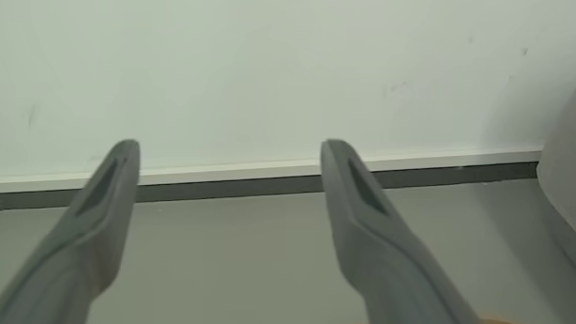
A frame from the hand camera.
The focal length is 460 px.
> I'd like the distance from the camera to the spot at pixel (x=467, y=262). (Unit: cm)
I'd estimate 72.4 cm.
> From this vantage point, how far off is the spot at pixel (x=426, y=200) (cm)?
About 81.8 cm.
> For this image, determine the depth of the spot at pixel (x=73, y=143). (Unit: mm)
Roughly 685 mm from the viewpoint.
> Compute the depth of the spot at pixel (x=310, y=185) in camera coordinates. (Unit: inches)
Roughly 31.7 in.
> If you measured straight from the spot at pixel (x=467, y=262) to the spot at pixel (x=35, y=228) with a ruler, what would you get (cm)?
Straight line: 68.5 cm.
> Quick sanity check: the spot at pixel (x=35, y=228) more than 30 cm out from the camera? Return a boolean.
true
